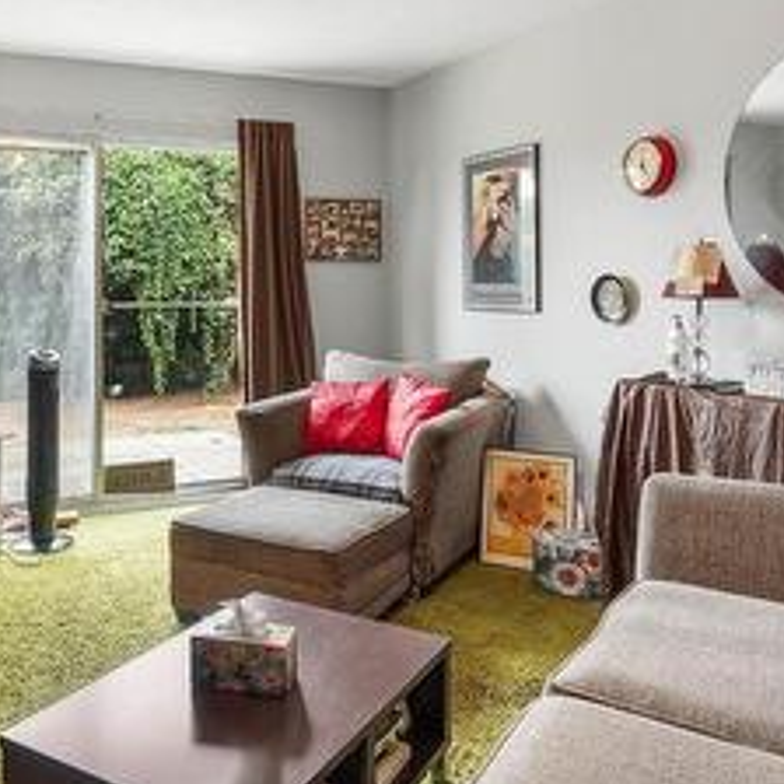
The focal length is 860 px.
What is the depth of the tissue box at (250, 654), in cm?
177.9
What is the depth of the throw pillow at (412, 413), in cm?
356.8
